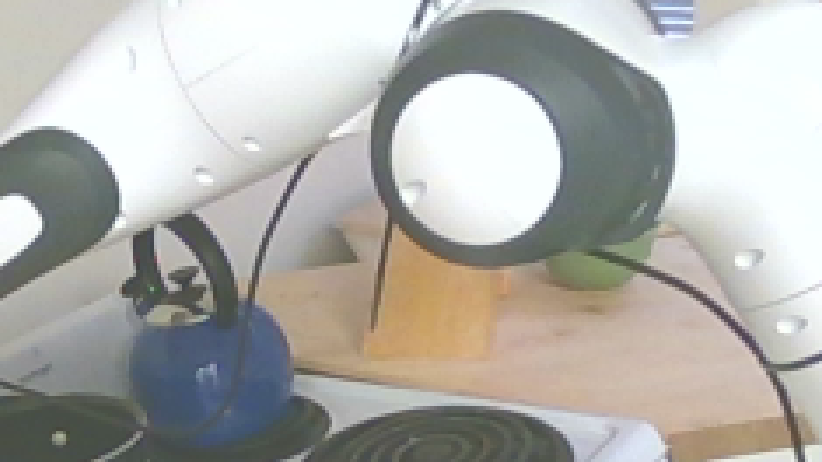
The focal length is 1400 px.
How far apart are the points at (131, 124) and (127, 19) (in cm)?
5.2
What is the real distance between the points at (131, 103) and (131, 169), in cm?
3.1
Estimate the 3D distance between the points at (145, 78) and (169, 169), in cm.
4.4
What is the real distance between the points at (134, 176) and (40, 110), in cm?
5.5
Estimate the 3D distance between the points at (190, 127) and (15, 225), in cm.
9.5
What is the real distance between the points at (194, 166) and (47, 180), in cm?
7.0
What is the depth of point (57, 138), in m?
0.65
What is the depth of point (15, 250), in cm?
67.1
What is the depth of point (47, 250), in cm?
66.9
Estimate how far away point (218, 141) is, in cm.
66.0
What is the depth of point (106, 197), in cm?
65.7
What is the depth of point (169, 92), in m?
0.65
